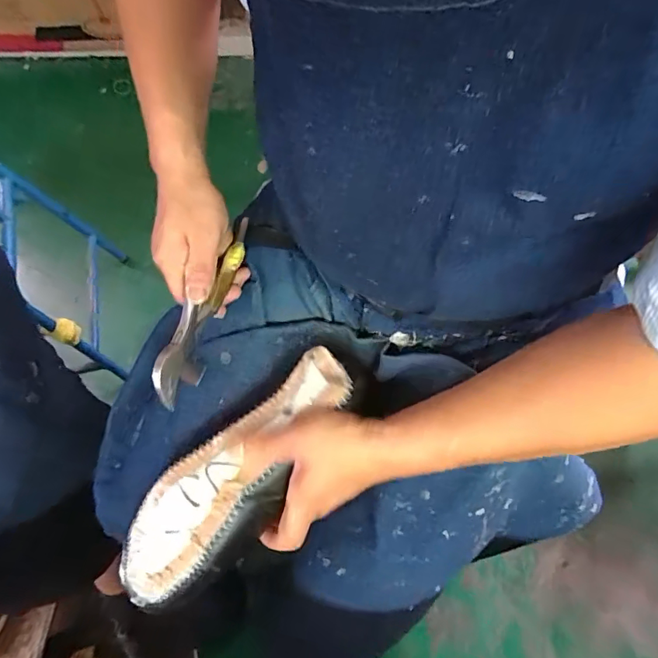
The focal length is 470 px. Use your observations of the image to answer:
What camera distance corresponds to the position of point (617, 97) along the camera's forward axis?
0.19 meters

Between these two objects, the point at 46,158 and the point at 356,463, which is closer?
the point at 356,463

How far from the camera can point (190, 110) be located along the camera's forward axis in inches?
15.41

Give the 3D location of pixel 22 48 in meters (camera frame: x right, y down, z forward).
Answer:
(-0.756, -0.691, 1.146)

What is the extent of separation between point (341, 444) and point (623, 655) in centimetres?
79.1

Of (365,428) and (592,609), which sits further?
(592,609)

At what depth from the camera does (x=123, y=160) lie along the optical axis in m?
1.20

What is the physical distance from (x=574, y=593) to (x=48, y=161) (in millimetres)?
1460

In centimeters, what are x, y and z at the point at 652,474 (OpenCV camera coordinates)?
(61.9, 27.8, 90.8)

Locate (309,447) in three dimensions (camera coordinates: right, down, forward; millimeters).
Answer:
(-15, 90, 355)

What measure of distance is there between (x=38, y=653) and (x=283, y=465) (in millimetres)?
688

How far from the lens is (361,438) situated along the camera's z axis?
1.151 feet

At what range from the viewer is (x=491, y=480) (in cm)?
38.9

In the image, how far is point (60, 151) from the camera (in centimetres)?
116.2

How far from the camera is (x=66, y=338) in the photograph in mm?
765

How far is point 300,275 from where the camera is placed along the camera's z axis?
44.0cm

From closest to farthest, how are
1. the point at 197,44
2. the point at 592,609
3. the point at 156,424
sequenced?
the point at 197,44 → the point at 156,424 → the point at 592,609

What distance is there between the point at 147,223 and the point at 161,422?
940 mm

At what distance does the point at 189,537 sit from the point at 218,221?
253 millimetres

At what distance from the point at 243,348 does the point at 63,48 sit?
45.59 inches

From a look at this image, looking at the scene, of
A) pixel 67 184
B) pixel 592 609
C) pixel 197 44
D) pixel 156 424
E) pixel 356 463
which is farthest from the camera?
pixel 67 184

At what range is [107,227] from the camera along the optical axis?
1186mm
